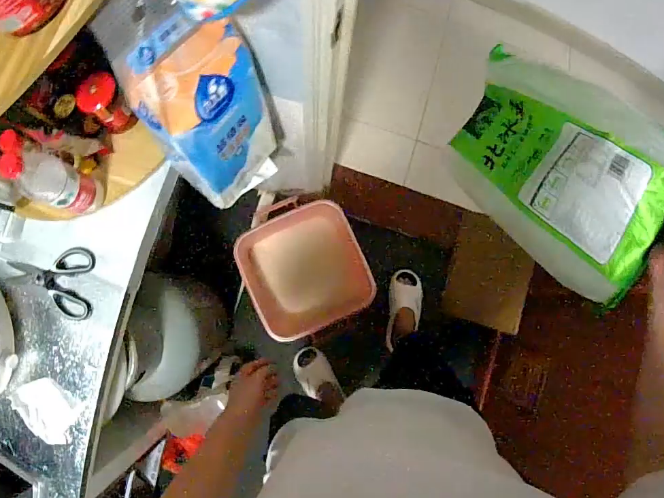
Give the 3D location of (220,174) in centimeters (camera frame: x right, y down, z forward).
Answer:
(-17.3, -11.5, 63.0)

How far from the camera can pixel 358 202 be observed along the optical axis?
1537 mm

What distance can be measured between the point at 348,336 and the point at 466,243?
504 millimetres

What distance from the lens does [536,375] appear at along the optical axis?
3.937 ft

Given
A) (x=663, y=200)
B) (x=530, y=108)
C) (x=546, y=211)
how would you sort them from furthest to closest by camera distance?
(x=530, y=108), (x=546, y=211), (x=663, y=200)

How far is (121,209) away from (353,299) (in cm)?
74.3

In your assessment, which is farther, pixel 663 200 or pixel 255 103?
pixel 255 103

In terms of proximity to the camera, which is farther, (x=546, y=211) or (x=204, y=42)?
(x=546, y=211)

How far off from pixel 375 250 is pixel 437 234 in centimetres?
24.0

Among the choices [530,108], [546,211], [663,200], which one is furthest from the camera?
[530,108]

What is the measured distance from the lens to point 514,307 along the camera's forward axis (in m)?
1.244

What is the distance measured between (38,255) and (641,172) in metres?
0.934

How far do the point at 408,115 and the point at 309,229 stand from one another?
0.636 meters

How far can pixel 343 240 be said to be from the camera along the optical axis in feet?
3.841

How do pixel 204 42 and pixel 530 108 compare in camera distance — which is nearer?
pixel 204 42

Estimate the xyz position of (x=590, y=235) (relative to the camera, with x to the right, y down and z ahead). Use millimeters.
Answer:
(358, -16, 500)

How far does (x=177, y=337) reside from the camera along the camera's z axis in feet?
2.934

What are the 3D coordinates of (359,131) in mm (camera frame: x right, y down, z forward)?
(107, -449, 1565)

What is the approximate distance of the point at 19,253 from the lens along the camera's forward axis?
1.954ft

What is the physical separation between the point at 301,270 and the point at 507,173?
68.9 cm

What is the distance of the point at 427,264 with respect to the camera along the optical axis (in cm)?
142.1

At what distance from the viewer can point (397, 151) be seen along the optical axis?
58.46 inches

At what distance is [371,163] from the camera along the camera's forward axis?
4.944 ft
